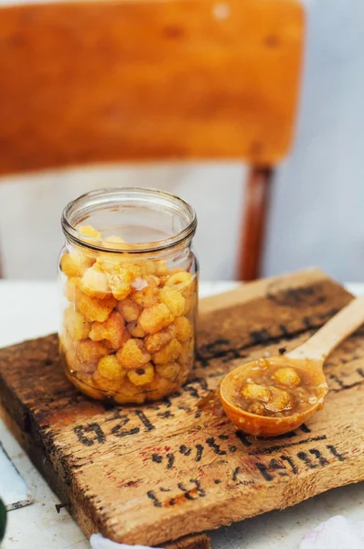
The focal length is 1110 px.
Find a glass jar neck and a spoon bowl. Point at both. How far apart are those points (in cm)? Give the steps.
Glass jar neck: at (131, 221), depth ≈ 75.4 cm
Spoon bowl: at (264, 420), depth ≈ 65.4 cm
Offset in the image plane ≈ 14.8 cm
Depth offset = 75.4 - 65.4 = 10.0 cm
Total distance = sqrt(offset in the image plane^2 + depth offset^2) = sqrt(14.8^2 + 10.0^2) = 17.9 cm
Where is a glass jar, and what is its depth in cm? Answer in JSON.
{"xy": [128, 293], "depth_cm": 66.2}
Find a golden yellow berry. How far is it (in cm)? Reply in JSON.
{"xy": [94, 306], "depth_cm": 66.5}
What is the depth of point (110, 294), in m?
0.662
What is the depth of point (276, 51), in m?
1.070
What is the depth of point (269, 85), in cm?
109.0
